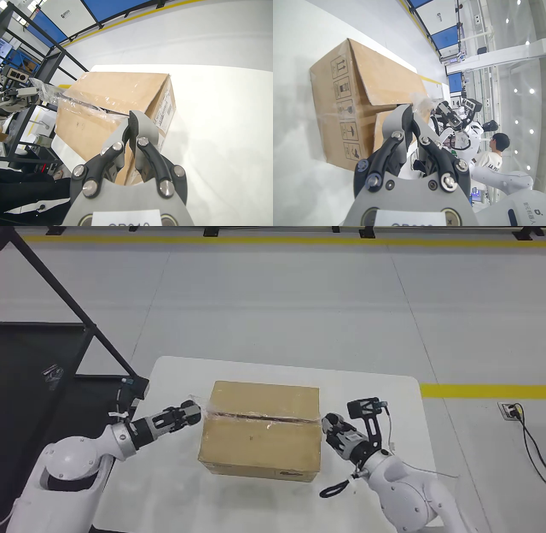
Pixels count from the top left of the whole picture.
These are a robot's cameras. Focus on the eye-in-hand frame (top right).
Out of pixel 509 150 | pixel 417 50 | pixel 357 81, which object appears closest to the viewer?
pixel 357 81

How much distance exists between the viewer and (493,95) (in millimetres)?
7413

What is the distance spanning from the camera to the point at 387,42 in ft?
4.793

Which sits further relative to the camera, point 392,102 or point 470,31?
point 470,31

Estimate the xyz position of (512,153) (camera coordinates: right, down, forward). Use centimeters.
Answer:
(717.2, 289.4, 681.5)

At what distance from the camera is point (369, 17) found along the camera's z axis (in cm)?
117.1

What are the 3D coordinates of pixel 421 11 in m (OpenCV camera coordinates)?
(0.213, -2.531, 2.409)

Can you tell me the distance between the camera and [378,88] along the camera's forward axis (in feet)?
0.576

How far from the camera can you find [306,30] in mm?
220

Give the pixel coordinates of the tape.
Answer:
(422, 103)

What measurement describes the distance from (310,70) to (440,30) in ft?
13.706

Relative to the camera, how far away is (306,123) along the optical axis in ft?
0.716

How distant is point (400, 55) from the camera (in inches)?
69.95

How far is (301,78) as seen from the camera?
0.701 ft

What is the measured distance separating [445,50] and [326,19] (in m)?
5.682

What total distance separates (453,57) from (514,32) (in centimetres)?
439.0

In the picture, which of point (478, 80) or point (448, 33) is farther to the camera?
point (478, 80)

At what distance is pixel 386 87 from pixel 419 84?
20.3cm
